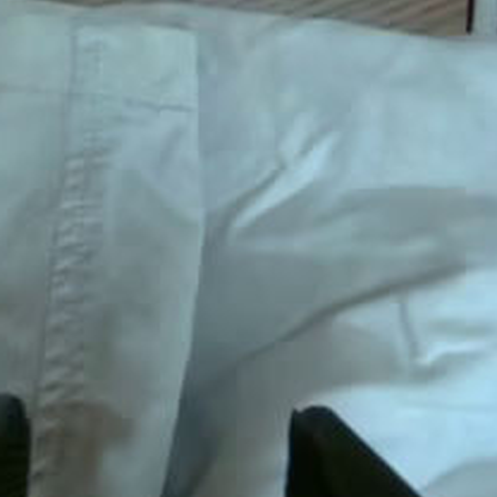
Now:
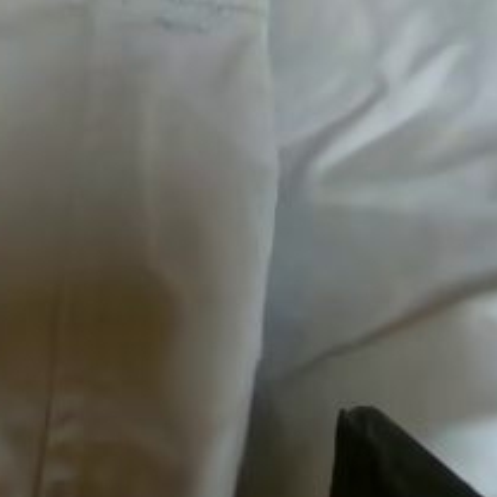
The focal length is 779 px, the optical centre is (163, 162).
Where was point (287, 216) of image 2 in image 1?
[215, 260]
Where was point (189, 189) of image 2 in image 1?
[140, 235]
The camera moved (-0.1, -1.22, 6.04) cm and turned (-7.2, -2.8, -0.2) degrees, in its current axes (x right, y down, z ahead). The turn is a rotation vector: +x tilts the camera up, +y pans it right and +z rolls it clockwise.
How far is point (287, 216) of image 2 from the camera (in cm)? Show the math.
Match in image 1: (215, 260)
Lens distortion: small
With the camera's turn undone = (215, 260) rotated by (7.2, 2.8, 0.2) degrees = (253, 162)
Parallax in y = 162 − 216 = -54 px
Pixels from centre = 162 − 162 = 0 px
Depth = (focal length × move down − pixels from centre × move ahead) / parallax = (779 × (-1.22) − 0 × 6.04) / (-54) = (-950.38 − 0) / (-54) = -950.38 / (-54) = 17.6 cm
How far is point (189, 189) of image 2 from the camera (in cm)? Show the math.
Match in image 1: (140, 235)
Lens distortion: small
With the camera's turn undone = (140, 235) rotated by (7.2, 2.8, 0.2) degrees = (178, 137)
Parallax in y = 137 − 189 = -52 px
Pixels from centre = 137 − 162 = -25 px
Depth = (focal length × move down − pixels from centre × move ahead) / parallax = (779 × (-1.22) − (-25) × 6.04) / (-52) = (-950.38 − (-151)) / (-52) = -799.38 / (-52) = 15.4 cm
